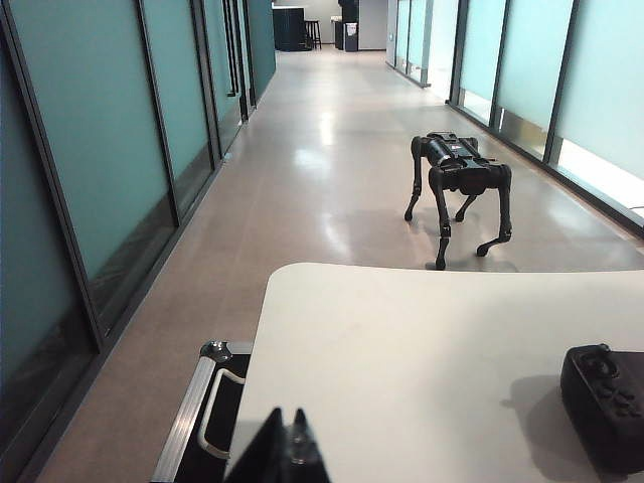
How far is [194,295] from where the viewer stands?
184.4 centimetres

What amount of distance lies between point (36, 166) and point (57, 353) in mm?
508

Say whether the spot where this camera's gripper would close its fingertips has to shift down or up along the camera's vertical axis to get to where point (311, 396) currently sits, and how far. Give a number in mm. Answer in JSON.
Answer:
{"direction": "down", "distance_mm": 99}

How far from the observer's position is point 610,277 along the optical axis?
1.907ft

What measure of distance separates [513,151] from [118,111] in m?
2.915

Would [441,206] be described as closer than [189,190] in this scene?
Yes

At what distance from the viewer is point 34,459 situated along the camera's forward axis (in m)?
1.126

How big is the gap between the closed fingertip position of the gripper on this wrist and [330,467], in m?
0.281

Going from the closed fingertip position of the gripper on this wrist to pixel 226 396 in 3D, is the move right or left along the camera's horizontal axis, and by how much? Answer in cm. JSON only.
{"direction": "left", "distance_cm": 9.7}

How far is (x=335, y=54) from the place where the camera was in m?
7.656

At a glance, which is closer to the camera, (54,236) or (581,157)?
(54,236)

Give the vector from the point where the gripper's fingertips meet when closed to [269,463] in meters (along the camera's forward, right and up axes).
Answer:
(-0.015, -0.001, -0.001)

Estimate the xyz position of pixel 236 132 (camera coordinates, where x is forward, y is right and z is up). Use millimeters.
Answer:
(4196, -859, 1013)

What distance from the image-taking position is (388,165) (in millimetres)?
3314

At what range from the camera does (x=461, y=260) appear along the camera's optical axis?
206.0cm

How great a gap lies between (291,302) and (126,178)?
56.32 inches

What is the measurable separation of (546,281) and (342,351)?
29.0 centimetres

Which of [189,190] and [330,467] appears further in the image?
[189,190]

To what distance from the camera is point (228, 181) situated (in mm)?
3053

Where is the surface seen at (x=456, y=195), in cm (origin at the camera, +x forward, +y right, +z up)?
(277.4, 76.4, 28.5)

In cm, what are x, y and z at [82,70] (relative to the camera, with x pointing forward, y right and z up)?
(141.2, -76.5, 52.9)

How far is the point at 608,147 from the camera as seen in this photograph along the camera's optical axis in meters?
2.483

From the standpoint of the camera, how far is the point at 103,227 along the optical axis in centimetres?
154.8

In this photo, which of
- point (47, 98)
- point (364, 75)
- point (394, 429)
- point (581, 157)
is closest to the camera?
point (394, 429)

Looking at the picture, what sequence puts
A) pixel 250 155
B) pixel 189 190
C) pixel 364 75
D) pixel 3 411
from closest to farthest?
pixel 3 411 < pixel 189 190 < pixel 250 155 < pixel 364 75

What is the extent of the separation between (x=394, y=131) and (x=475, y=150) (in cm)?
219.9

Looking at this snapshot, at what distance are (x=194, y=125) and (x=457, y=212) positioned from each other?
5.273 feet
